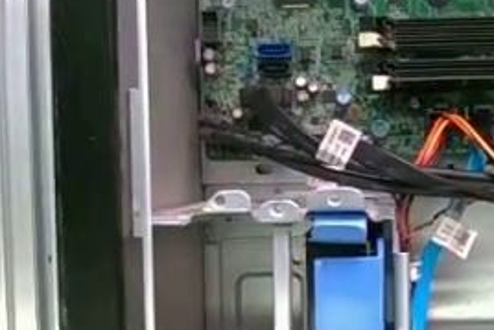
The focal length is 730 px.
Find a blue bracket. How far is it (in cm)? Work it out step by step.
Position in the image: (347, 271)
Endpoints: (310, 278), (383, 276)
Apparent size = sqrt((383 - 310)^2 + (278 - 276)^2) = 73 px
Actual size ≈ 2.3 cm
Depth = focal length * actual size / apparent size = 730 * 2.3 / 73 = 23.0 cm
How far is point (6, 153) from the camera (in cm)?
39.2
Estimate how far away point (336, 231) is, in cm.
22.2
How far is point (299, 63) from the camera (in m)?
0.364
